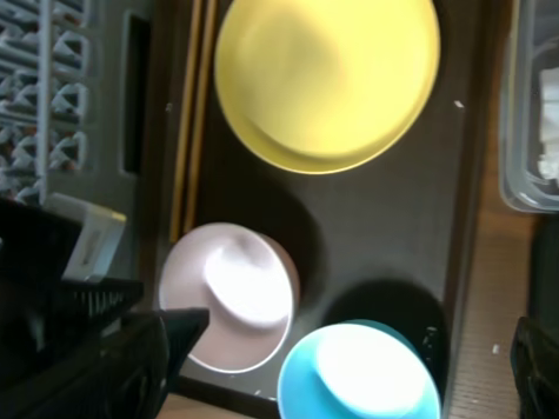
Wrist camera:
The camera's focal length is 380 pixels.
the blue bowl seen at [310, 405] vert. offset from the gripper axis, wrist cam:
20.1 cm down
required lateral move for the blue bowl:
left
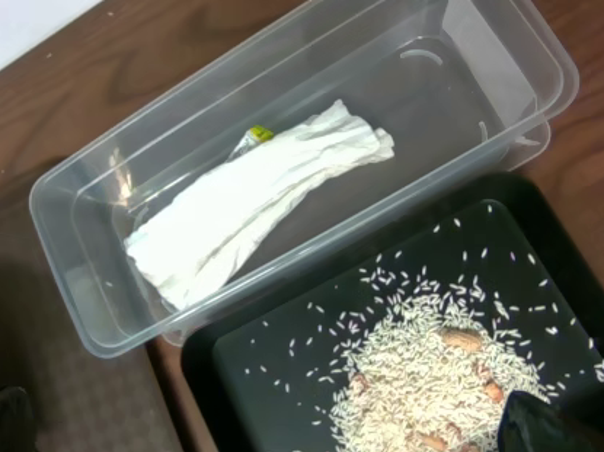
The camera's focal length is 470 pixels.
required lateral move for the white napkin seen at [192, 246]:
left
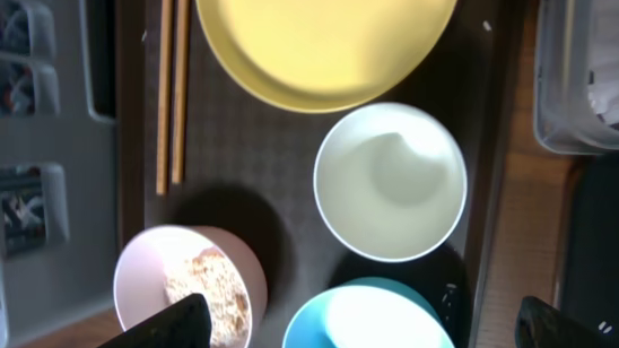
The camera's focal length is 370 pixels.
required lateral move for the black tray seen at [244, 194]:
left
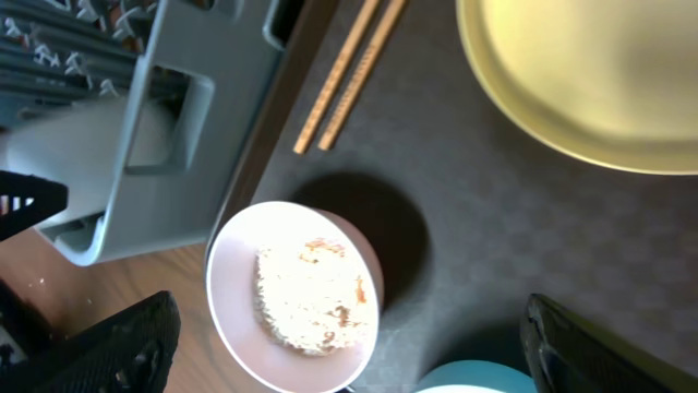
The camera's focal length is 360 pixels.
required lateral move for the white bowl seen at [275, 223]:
left
